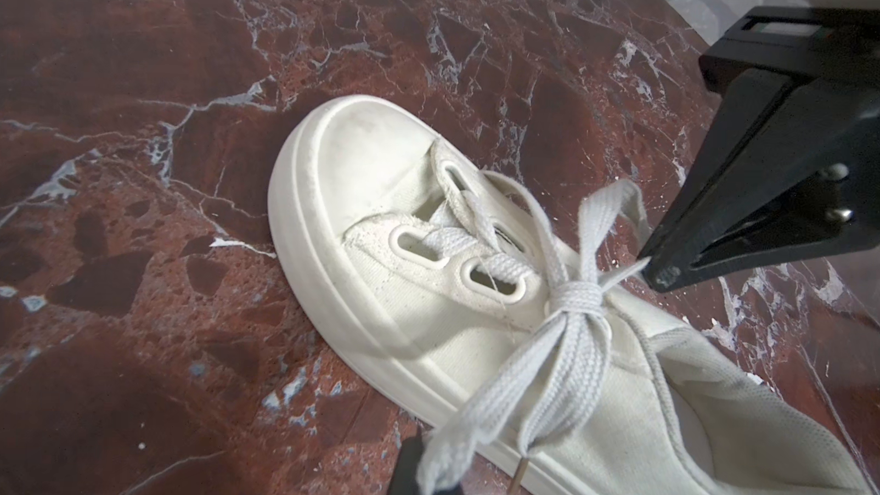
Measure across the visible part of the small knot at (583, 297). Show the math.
Real span ≈ 1.7 cm
Edge pixels: (551, 294), (602, 300)
Span in pixels = √((602 − 551)² + (300 − 294)²) = 51 px
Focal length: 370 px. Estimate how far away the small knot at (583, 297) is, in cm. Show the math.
Distance = focal length × real span ÷ span in pixels = 370 × 1.7 ÷ 51 = 12.3 cm
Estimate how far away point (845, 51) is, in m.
0.12
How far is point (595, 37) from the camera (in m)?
0.37
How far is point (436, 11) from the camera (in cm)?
29.1
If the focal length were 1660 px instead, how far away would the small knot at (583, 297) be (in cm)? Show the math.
Distance = focal length × real span ÷ span in pixels = 1660 × 1.7 ÷ 51 = 55.3 cm
